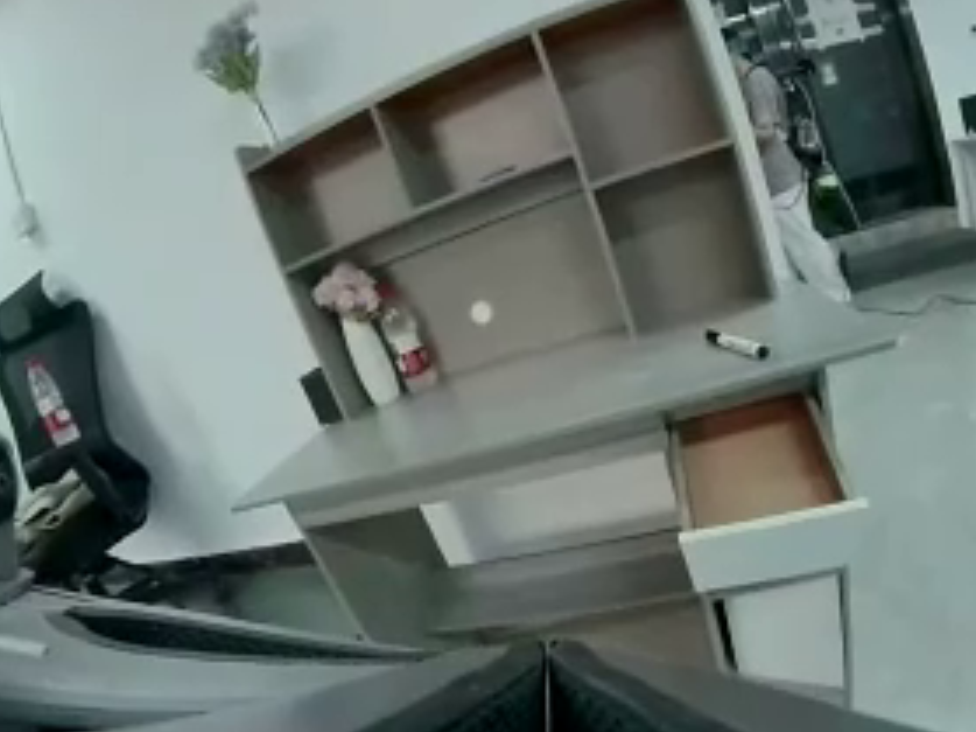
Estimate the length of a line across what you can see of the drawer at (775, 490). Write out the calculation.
True size ≈ 19.8 cm
Edge pixels: (683, 510), (841, 476)
Size in the image = √((841 − 683)² + (510 − 476)²) = 162 px
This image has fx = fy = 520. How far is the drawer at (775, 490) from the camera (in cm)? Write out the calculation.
Distance from the camera = focal length × true size ÷ size in the image = 520 × 19.8 ÷ 162 = 63.6 cm
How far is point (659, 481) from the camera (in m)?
1.139
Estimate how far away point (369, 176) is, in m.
1.023
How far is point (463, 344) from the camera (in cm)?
112.4
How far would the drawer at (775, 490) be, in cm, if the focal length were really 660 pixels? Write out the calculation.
Distance from the camera = focal length × true size ÷ size in the image = 660 × 19.8 ÷ 162 = 80.7 cm
